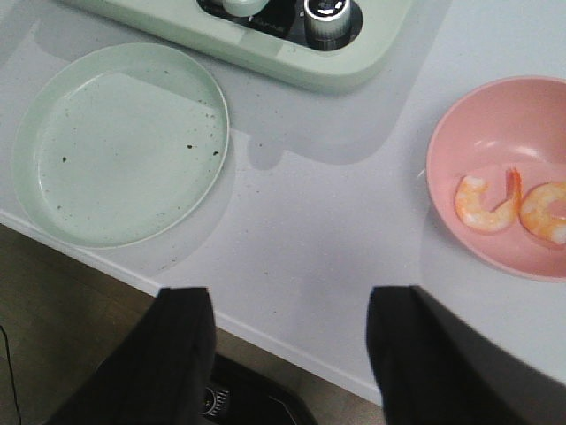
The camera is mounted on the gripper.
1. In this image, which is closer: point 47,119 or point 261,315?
Point 261,315
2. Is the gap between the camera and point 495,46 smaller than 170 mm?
No
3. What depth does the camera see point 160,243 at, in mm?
About 351 mm
